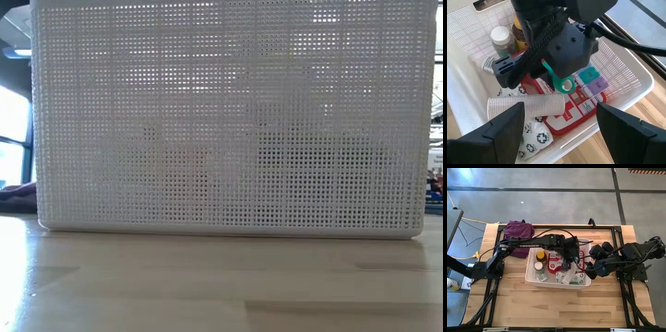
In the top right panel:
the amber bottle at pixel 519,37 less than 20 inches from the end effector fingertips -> yep
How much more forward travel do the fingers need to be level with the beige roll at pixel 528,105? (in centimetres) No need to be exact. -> 19 centimetres from the fingertips.
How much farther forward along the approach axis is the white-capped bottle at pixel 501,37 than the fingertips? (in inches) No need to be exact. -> 12 inches along the approach axis.
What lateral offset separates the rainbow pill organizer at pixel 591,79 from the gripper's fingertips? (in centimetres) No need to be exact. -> It comes to 9 centimetres to the right.
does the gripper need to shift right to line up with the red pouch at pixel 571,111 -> yep
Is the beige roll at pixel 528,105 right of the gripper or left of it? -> Going by the photo, left.
